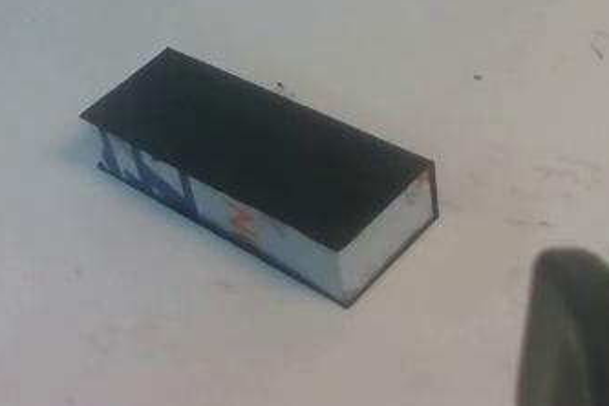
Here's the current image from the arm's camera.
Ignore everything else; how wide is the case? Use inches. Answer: 2.9
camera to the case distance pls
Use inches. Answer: 20.1
